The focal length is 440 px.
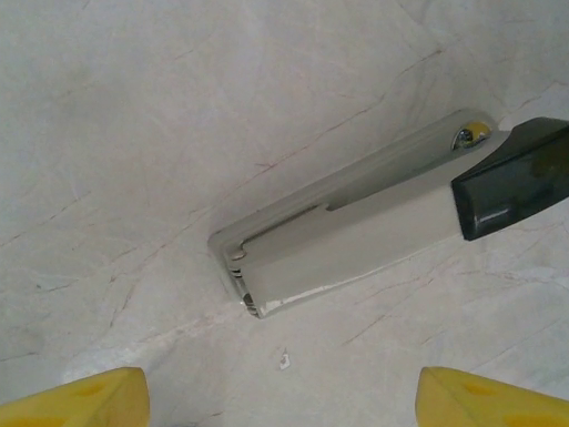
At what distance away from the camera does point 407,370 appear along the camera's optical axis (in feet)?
0.79

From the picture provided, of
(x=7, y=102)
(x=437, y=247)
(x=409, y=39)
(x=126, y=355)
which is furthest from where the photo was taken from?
(x=437, y=247)

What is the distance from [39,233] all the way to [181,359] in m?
0.08

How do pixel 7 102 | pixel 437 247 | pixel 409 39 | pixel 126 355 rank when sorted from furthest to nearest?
pixel 437 247 → pixel 409 39 → pixel 126 355 → pixel 7 102

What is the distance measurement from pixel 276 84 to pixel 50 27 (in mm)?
80

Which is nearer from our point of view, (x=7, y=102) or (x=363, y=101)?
(x=7, y=102)

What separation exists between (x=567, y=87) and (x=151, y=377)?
26.0 centimetres

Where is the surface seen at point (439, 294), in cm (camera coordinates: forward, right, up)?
(23.6, 8.5, -4.4)

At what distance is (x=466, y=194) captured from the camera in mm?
155

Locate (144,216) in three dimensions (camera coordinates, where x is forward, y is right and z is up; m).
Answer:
(0.164, -0.053, -0.001)

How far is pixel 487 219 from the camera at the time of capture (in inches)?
6.20

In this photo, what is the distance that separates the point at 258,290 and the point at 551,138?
0.12 meters

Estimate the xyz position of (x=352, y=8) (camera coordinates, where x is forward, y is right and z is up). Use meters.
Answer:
(0.179, 0.028, 0.084)

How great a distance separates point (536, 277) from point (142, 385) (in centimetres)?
25.8

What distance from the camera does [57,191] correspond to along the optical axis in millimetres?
149

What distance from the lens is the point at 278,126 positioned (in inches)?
7.00

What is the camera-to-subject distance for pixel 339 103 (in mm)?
186

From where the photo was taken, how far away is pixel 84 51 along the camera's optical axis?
144mm

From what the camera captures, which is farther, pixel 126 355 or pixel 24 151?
pixel 126 355

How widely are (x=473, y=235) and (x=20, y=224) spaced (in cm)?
16.0

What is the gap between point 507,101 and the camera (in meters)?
0.23

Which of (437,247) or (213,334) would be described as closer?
(213,334)

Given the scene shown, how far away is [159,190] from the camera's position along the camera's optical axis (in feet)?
0.54
